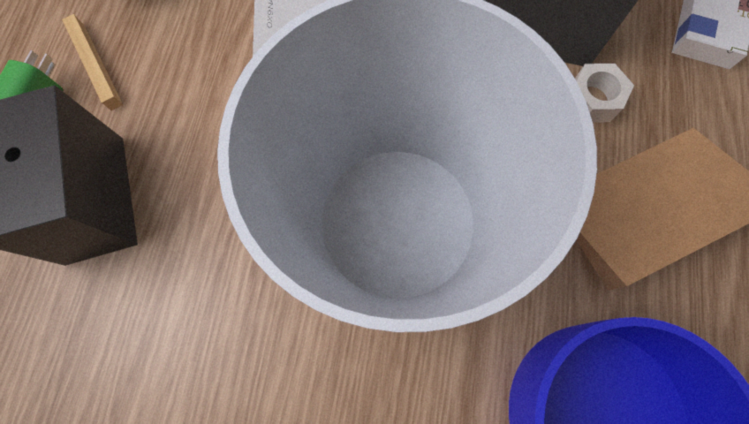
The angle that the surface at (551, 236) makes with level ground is 82 deg.
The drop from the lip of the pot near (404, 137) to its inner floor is 135 mm.
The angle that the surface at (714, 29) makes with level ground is 0 deg.
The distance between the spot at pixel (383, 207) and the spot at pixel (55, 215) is 201 mm.
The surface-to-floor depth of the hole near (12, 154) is 8 mm.
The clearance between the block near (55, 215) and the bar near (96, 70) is 27 mm.
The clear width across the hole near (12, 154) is 10 mm.
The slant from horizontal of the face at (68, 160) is 90 deg.
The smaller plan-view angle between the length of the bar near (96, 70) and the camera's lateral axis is 59 deg.
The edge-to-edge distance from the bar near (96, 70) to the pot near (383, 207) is 179 mm.
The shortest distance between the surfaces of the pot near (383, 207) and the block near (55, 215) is 118 mm.
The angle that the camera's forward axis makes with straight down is 17 deg.
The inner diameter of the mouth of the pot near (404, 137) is 151 mm.
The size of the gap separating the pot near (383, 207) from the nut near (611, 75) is 101 mm.
